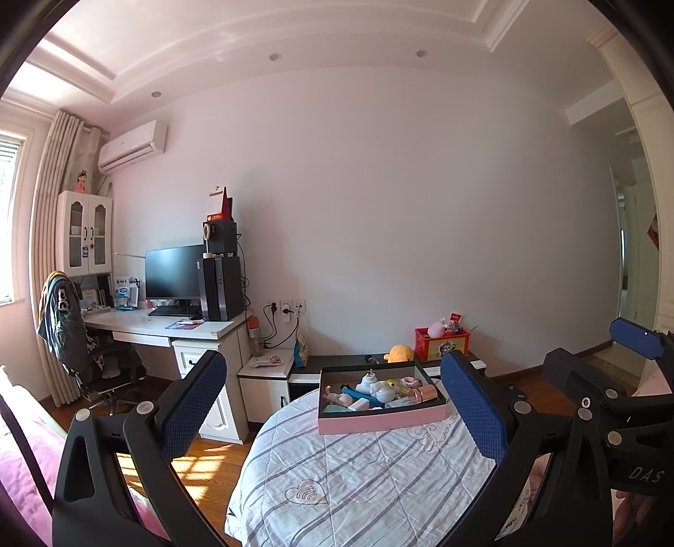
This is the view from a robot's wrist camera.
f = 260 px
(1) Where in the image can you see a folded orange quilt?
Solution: Folded orange quilt not visible.
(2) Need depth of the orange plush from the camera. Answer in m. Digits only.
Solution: 1.42
